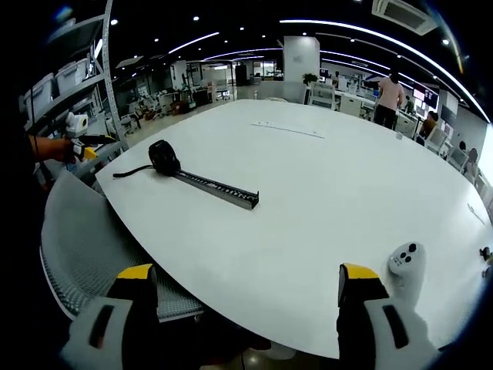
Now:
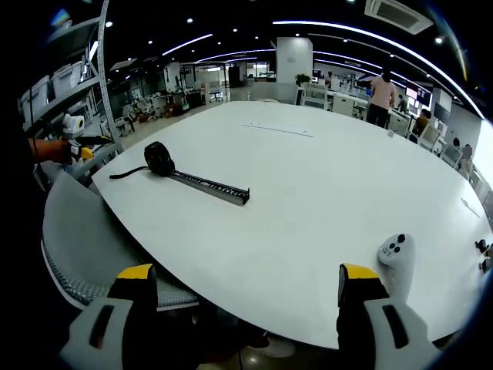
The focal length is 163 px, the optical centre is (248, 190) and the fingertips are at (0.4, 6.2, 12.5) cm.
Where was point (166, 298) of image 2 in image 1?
[170, 309]
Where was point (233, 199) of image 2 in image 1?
[240, 202]
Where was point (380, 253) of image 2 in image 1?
[391, 262]
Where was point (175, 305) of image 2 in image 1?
[178, 315]
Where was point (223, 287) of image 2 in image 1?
[224, 286]
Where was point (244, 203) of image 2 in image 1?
[253, 207]
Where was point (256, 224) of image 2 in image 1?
[263, 229]
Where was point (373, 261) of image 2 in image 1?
[382, 270]
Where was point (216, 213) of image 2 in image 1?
[222, 216]
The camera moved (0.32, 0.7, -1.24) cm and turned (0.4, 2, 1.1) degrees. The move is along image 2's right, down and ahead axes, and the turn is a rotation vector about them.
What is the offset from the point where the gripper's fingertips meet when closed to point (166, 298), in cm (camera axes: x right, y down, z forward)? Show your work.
Match in image 1: (170, 309)
Lens distortion: too large to triangulate
Estimated depth: about 13.5 cm
Right of the camera: about -9.1 cm
Down from the camera: about 12.0 cm
From the fingertips = (right, down, depth) - fingertips = (-9.1, 12.0, 13.5) - (0.4, 6.2, 12.5) = (-9.5, 5.8, 1.0) cm
Would the fingertips close on that exact spot? no
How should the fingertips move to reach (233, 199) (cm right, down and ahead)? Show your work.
Match in image 1: (240, 202)
Lens distortion: small
Without the rotation = (240, 202) rotated by (-0.4, -2, -1.1) degrees = (235, 203)
Disparity in y = 203 - 199 = 4 px, too small to triangulate
Estimated depth: about 30.3 cm
Right of the camera: about -3.0 cm
Down from the camera: about 1.6 cm
From the fingertips = (right, down, depth) - fingertips = (-3.0, 1.6, 30.3) - (0.4, 6.2, 12.5) = (-3.4, -4.6, 17.8) cm
Would the fingertips close on that exact spot? no
